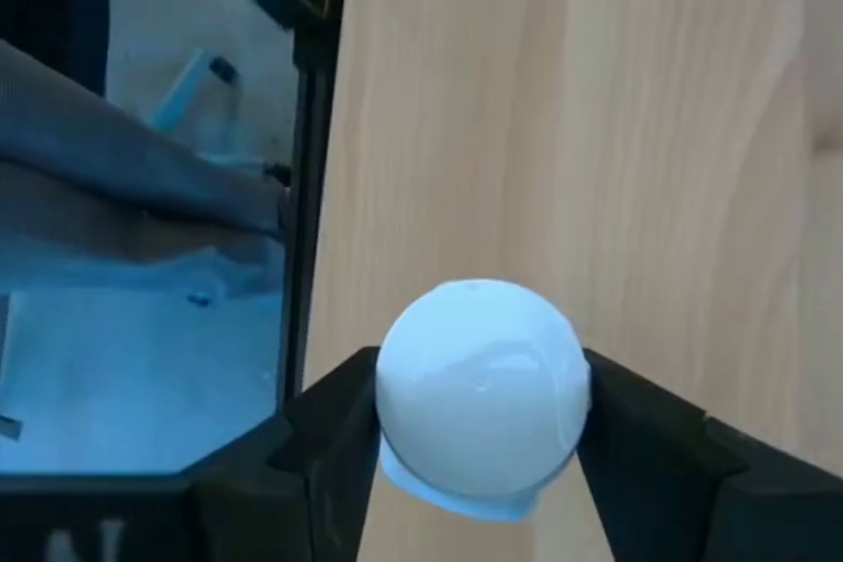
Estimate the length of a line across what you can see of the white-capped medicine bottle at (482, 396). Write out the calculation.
True size ≈ 3.8 cm
Opposite edges: (376, 361), (582, 430)
Size in the image = √((582 − 376)² + (430 − 361)²) = 217 px
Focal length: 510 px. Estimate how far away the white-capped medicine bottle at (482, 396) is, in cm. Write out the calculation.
Distance from the camera = focal length × true size / size in the image = 510 × 3.8 / 217 = 8.9 cm
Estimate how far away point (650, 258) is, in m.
0.192
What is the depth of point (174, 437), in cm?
133.9
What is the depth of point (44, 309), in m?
1.519
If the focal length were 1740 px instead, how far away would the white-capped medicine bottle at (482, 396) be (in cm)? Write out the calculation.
Distance from the camera = focal length × true size / size in the image = 1740 × 3.8 / 217 = 30.5 cm
